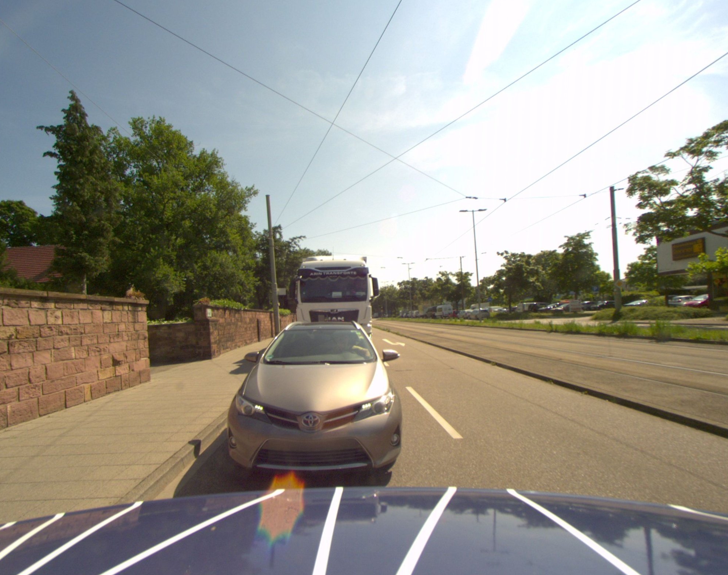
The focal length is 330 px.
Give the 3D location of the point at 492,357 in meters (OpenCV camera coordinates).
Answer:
(4.29, 2.40, 11.51)

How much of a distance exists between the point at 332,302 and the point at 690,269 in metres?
29.4

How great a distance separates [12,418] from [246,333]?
1296 centimetres

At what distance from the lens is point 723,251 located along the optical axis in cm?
2556

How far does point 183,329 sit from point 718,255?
33723mm

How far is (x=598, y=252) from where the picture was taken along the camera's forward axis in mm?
42200

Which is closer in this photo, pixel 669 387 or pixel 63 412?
pixel 63 412

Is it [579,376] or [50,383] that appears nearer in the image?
[50,383]

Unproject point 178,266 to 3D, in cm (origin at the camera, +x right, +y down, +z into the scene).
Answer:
(-1604, -178, 2782)

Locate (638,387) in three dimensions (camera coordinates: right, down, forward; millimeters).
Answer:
(5179, 1941, 6617)

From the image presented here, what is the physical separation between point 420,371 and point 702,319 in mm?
22817

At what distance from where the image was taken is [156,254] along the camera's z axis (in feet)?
74.2

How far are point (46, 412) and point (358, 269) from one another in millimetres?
8286

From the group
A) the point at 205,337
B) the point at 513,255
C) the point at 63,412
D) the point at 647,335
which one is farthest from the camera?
the point at 513,255

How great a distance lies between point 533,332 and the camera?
19.9 metres

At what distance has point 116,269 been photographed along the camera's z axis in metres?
31.4

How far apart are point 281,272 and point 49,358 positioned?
3395 cm

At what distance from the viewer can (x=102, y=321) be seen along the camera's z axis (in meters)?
6.19

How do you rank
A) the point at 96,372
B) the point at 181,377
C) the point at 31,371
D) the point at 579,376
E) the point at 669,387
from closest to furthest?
1. the point at 31,371
2. the point at 96,372
3. the point at 669,387
4. the point at 579,376
5. the point at 181,377

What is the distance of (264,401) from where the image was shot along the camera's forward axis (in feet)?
10.2

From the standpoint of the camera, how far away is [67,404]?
16.8 feet

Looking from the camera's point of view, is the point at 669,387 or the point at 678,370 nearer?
the point at 669,387

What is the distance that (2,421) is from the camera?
13.3 feet
